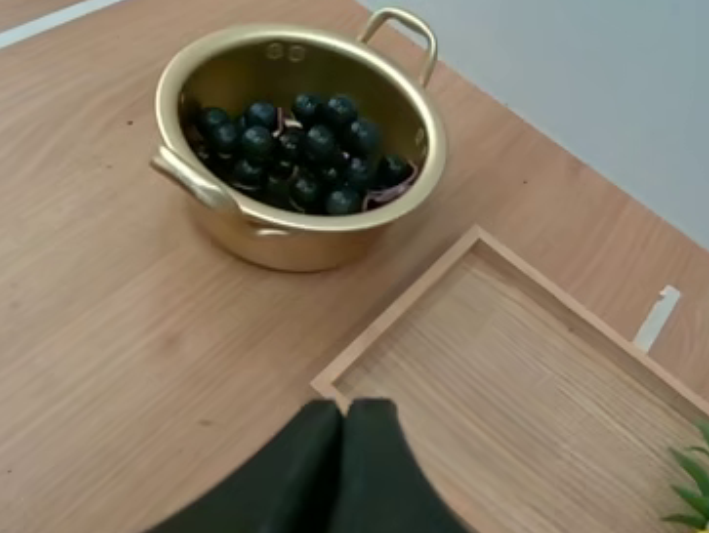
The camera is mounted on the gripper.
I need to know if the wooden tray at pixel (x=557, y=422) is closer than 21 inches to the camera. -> Yes
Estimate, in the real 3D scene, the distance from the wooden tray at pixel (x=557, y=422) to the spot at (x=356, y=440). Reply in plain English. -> In the real scene, the wooden tray at pixel (x=557, y=422) and the spot at (x=356, y=440) are separated by 13.7 inches, point to point.
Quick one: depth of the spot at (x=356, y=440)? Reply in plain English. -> The distance from the camera to the spot at (x=356, y=440) is 4.0 inches.
